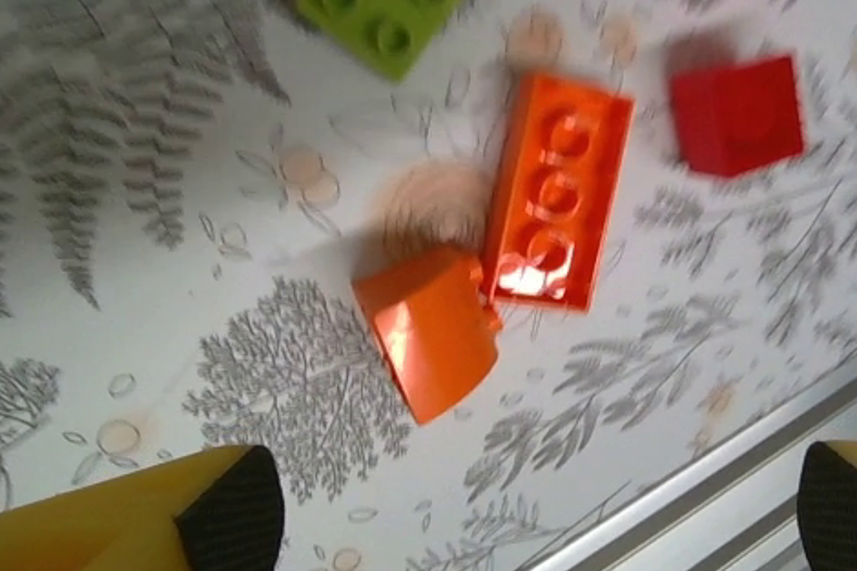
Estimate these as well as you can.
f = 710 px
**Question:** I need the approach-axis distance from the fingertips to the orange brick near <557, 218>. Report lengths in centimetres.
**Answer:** Close to 11.0 centimetres.

